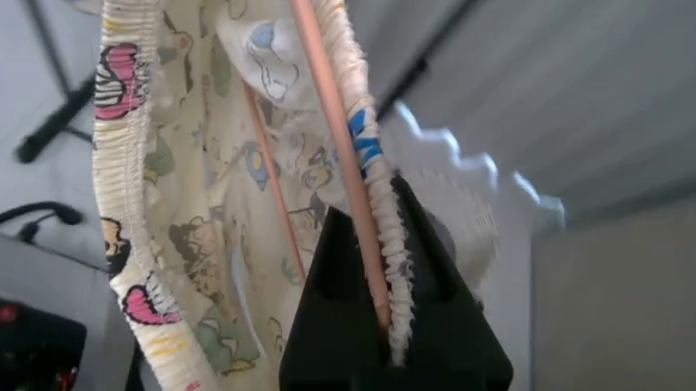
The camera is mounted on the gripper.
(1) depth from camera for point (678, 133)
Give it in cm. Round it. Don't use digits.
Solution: One hundred twenty-six centimetres
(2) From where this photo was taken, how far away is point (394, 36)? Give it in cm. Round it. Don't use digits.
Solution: One hundred twenty-three centimetres
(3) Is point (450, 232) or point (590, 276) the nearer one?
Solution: Point (450, 232)
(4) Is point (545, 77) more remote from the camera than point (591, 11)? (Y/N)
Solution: Y
